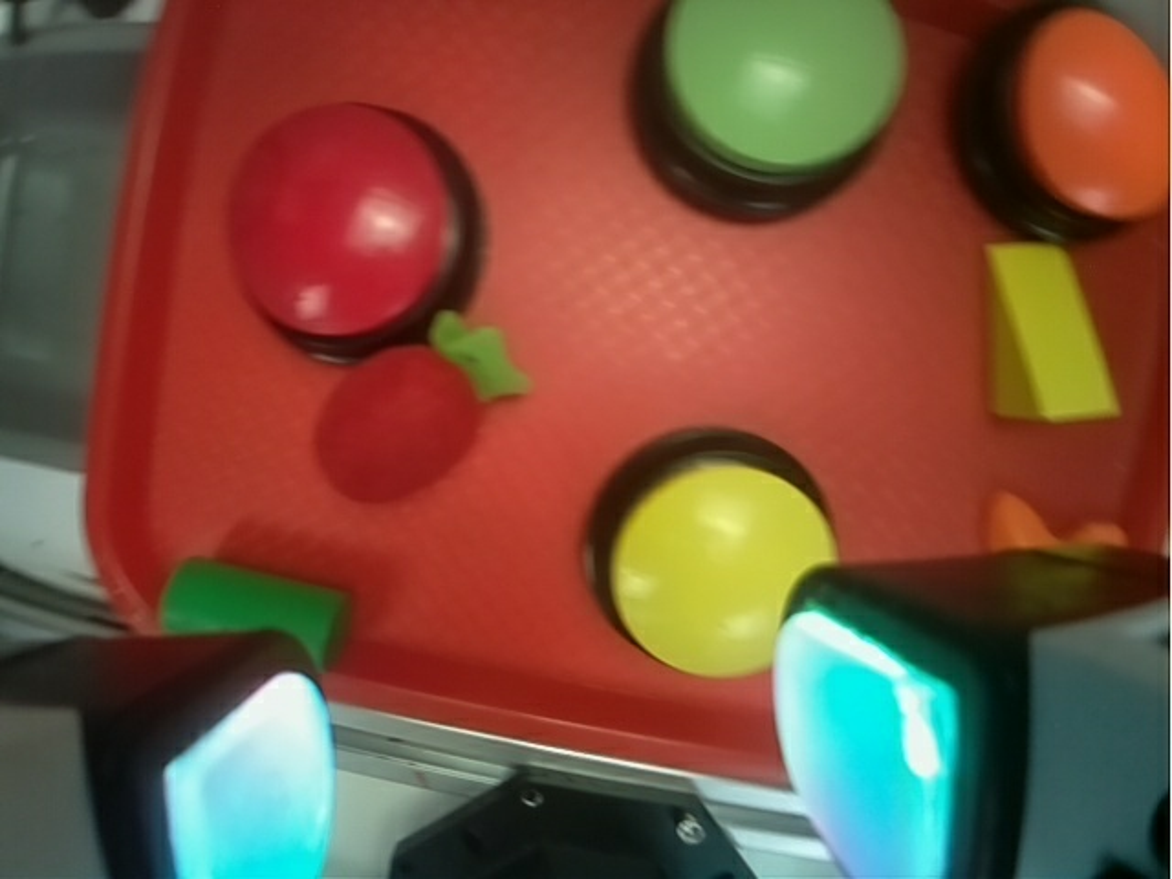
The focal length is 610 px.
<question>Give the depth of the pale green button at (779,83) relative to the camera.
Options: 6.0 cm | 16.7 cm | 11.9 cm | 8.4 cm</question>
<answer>16.7 cm</answer>
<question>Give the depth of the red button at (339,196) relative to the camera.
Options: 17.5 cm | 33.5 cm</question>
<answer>17.5 cm</answer>
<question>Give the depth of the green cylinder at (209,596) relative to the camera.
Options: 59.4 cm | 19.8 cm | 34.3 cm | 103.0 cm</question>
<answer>19.8 cm</answer>
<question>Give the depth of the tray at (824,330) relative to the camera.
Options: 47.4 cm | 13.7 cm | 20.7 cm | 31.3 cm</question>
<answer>20.7 cm</answer>
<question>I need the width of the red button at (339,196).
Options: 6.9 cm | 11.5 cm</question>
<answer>6.9 cm</answer>
